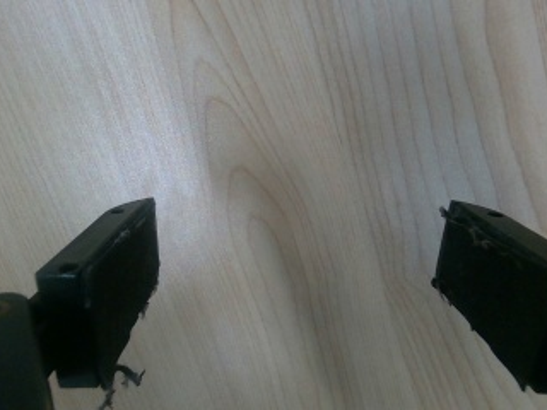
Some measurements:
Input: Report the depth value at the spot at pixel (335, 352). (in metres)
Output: The depth is 0.171m.
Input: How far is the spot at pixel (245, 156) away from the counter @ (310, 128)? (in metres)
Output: Just about 0.029m.
